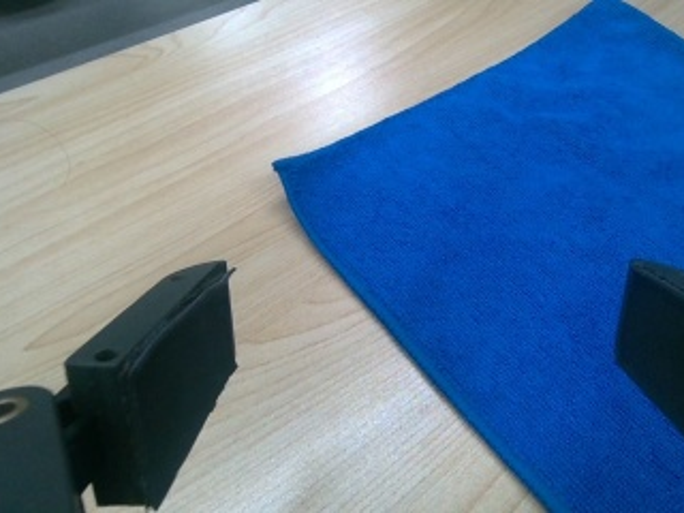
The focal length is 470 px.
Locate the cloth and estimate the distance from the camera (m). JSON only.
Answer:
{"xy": [605, 182], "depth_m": 0.237}

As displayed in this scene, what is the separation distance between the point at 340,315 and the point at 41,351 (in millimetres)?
122

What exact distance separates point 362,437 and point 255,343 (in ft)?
0.191

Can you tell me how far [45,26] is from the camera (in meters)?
1.422

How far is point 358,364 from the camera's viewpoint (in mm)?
188

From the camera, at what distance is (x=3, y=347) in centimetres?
19.9

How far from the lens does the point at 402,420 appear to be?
0.175 meters

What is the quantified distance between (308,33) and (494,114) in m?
0.147

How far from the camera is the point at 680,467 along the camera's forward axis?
158 millimetres

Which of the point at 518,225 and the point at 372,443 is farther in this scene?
the point at 518,225

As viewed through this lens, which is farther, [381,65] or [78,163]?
[381,65]

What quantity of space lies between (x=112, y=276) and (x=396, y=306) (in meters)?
0.129

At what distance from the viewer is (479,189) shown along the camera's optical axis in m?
0.238

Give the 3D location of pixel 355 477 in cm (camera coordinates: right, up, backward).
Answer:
(0.5, -7.8, -16.4)

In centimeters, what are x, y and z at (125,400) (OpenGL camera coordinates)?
(-2.9, -1.9, -6.4)

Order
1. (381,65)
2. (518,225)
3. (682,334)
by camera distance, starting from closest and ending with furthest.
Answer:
(682,334) < (518,225) < (381,65)

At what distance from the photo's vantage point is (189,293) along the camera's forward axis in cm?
8.4

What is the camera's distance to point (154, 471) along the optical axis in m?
0.070
